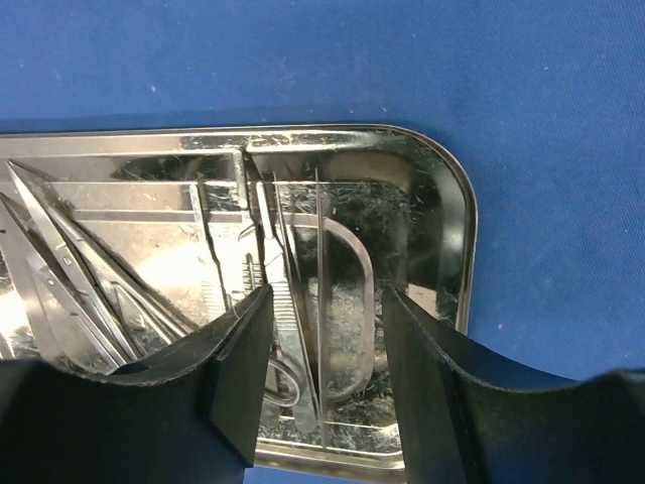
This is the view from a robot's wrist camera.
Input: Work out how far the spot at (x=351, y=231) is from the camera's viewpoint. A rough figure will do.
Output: About 15 cm.
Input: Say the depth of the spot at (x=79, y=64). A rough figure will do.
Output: About 15 cm.
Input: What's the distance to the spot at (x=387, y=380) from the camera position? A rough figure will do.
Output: About 18 cm.
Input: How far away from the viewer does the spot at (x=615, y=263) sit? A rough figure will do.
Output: About 14 cm.
